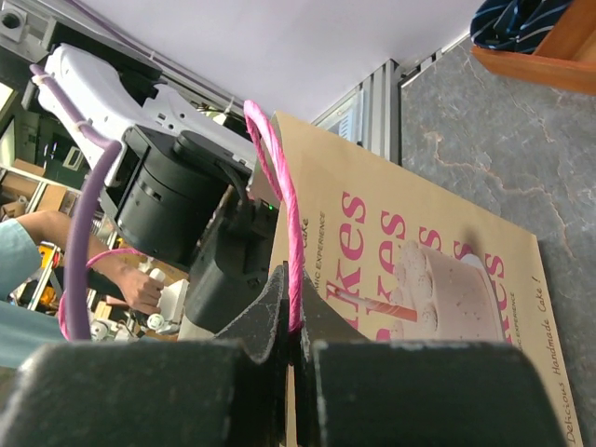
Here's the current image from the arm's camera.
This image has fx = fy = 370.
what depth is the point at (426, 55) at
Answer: approximately 61 centimeters
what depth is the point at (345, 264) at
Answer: approximately 19 centimeters
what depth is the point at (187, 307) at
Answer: approximately 18 centimeters
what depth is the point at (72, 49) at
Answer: approximately 33 centimeters
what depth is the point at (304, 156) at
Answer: approximately 19 centimeters
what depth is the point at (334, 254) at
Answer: approximately 19 centimeters
